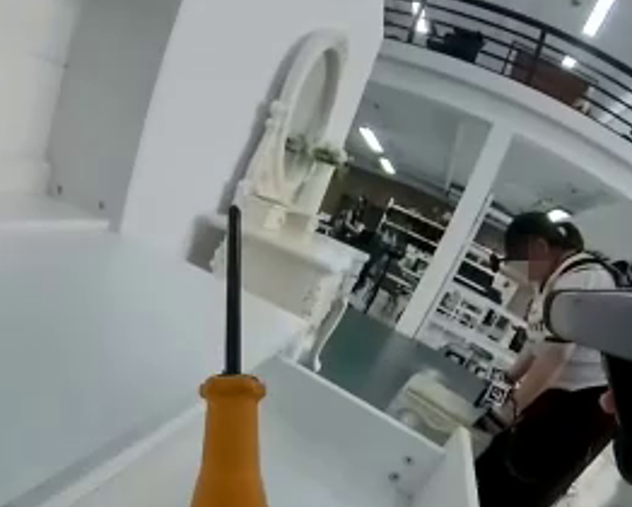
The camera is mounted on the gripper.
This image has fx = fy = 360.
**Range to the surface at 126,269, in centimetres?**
42

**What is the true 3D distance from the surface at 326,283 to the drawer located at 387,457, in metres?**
0.77

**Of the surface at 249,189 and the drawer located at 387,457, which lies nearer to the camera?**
drawer located at 387,457

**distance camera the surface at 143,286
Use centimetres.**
39

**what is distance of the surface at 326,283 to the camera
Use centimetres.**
116

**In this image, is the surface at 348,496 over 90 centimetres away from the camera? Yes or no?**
no

